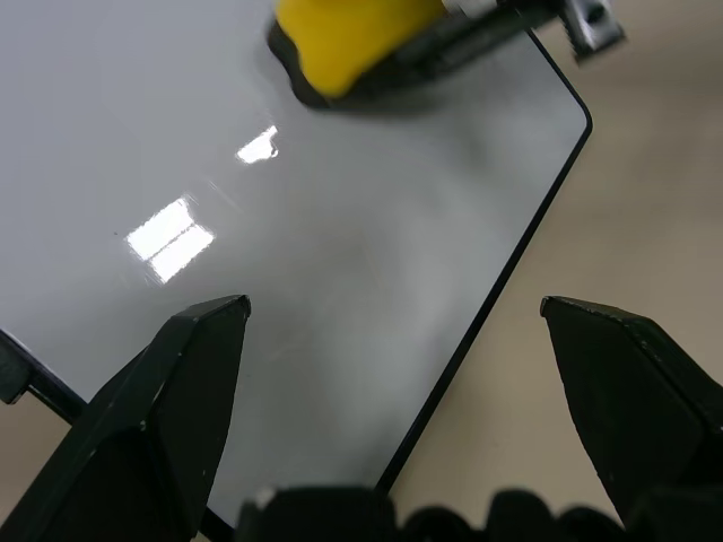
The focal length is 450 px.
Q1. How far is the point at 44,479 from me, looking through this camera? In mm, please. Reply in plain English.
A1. The point at 44,479 has a depth from the camera of 55 millimeters.

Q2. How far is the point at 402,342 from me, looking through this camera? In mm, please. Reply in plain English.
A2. The point at 402,342 has a depth from the camera of 161 millimeters.

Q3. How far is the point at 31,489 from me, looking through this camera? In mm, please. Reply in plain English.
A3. The point at 31,489 has a depth from the camera of 55 millimeters.

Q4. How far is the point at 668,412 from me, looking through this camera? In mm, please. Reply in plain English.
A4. The point at 668,412 has a depth from the camera of 65 millimeters.

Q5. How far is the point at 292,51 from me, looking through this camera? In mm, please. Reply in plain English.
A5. The point at 292,51 has a depth from the camera of 151 millimeters.

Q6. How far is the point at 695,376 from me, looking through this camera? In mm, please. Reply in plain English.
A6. The point at 695,376 has a depth from the camera of 65 millimeters.

